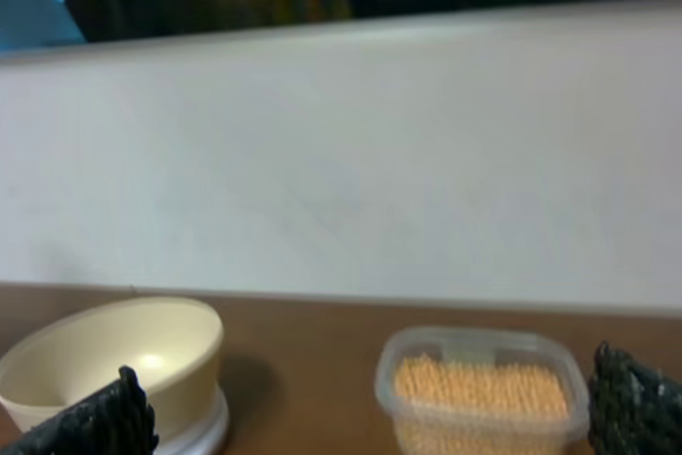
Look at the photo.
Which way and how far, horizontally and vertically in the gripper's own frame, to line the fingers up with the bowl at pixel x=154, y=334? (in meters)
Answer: 0.200 meters to the left, then 0.191 meters down
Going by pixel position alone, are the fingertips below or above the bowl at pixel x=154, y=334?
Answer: below
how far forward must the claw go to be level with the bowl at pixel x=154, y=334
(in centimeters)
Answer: 28.8 centimeters
